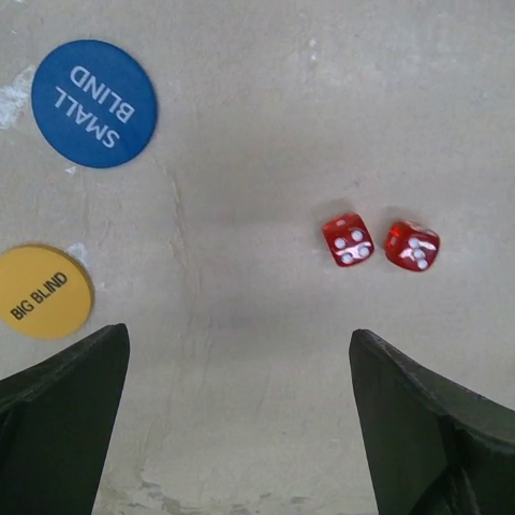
How far into the scene is the blue disc, counting from the camera?
about 180 mm
Could you work out the distance between the red die located at 351,247 and the blue disc located at 92,90?
about 121 mm
How wide do my fingers need to spread to hold the red die located at 351,247?
about 17 mm
The red die located at 351,247 — depth?
about 195 mm
